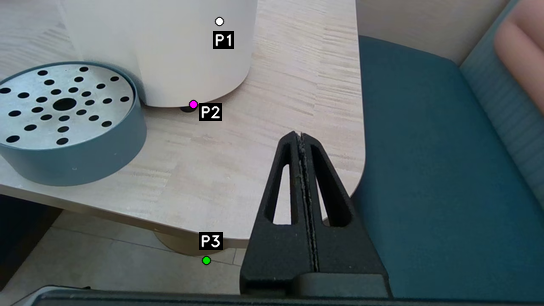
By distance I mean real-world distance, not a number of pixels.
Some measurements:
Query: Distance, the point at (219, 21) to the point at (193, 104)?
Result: 8.9 cm
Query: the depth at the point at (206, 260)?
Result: 91.5 cm
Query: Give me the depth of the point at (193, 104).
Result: 29.3 cm
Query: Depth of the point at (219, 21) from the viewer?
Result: 25.0 cm
